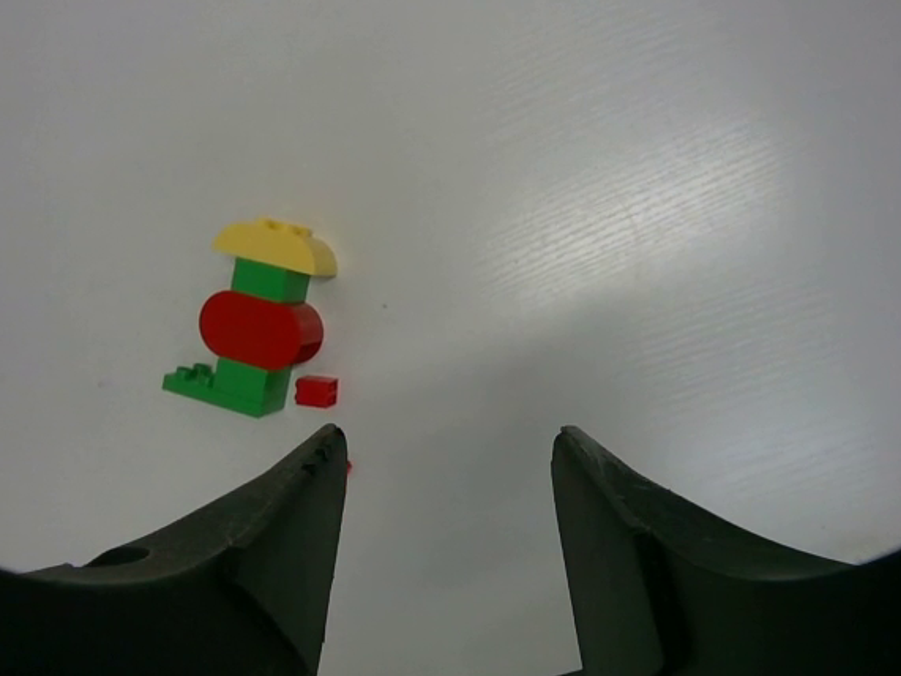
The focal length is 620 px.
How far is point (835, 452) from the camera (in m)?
0.313
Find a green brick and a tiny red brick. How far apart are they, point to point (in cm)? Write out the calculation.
Green brick: pixel (256, 278), depth ≈ 33.0 cm
Tiny red brick: pixel (316, 392), depth ≈ 34.9 cm
Gap in the image plane ≈ 6.8 cm
Depth gap = 34.9 - 33.0 = 1.9 cm
Total distance = √(gap in the image plane² + depth gap²) = √(6.8² + 1.9²) = 7.1 cm
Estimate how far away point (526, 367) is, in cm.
33.9
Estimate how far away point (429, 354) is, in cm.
34.9
